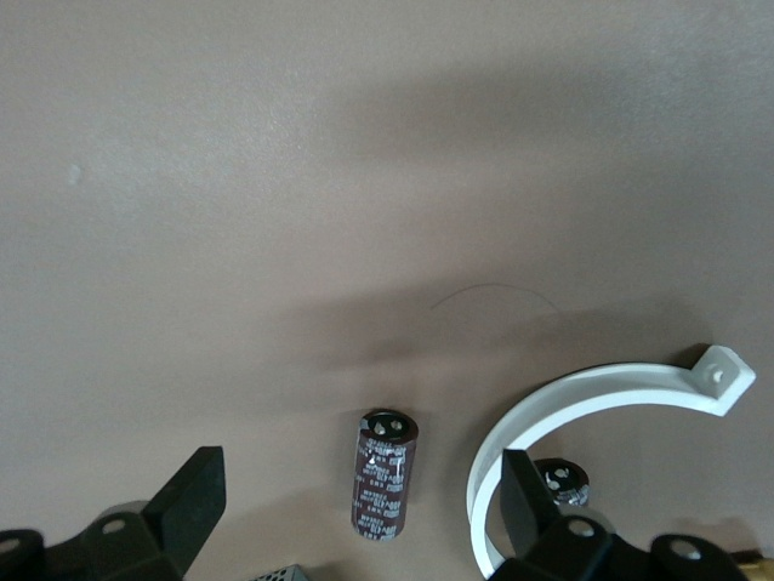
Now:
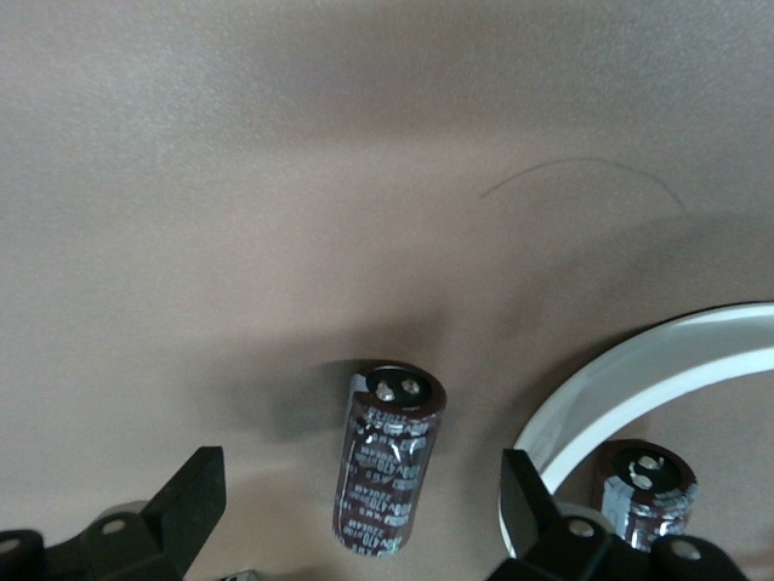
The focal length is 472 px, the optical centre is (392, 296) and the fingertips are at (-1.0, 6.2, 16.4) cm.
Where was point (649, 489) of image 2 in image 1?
[557, 489]
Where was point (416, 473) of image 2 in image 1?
[401, 480]
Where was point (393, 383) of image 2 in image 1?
[385, 423]
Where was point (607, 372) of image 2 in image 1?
[525, 409]
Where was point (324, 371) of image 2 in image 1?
[342, 418]
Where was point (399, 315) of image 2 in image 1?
[388, 381]
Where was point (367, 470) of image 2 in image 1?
[370, 480]
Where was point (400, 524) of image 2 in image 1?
[394, 516]
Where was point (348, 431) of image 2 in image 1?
[358, 455]
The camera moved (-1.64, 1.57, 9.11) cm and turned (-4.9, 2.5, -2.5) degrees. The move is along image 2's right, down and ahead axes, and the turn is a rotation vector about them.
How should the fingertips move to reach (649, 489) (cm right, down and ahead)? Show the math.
Same point in image 1: (557, 489)
Lens distortion: small
Corrected for the turn = (557, 489) rotated by (4.9, -2.5, 2.5) degrees = (522, 447)
Parallax in x = 522 - 649 = -127 px
Pixels from centre = 522 - 392 = 130 px
Depth = (focal length * move right - pixels from centre * move ahead) / parallax = (472 * (-1.64) - 130 * 9.11) / (-127) = (-774.08 - 1184.3) / (-127) = -1958.38 / (-127) = 15.4 cm
Right of the camera: about 8.5 cm
Down from the camera: about 6.4 cm
From the fingertips = (right, down, depth) - fingertips = (8.5, 6.4, 15.4) - (-1.0, 6.2, 16.4) = (9.5, 0.2, -1.0) cm
Is that point where the fingertips would close? no
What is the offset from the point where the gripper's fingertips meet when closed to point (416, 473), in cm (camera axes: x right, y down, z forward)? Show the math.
Same point in image 1: (401, 480)
Lens distortion: small
Corrected for the turn = (401, 480) rotated by (4.9, -2.5, 2.5) degrees = (373, 435)
Parallax in x = 373 - 416 = -43 px
Pixels from centre = 373 - 392 = -19 px
Depth = (focal length * move right - pixels from centre * move ahead) / parallax = (472 * (-1.64) - (-19) * 9.11) / (-43) = (-774.08 - (-173.09)) / (-43) = -600.99 / (-43) = 14.0 cm
Right of the camera = (x - centre x) * depth / focal length = (416 - 392) * 14.0 / 472 = 0.7 cm
Down from the camera = (y - centre y) * depth / focal length = (473 - 296) * 14.0 / 472 = 5.2 cm
From the fingertips = (right, down, depth) - fingertips = (0.7, 5.2, 14.0) - (-1.0, 6.2, 16.4) = (1.7, -1.0, -2.4) cm
Is that point where the fingertips would close? maybe
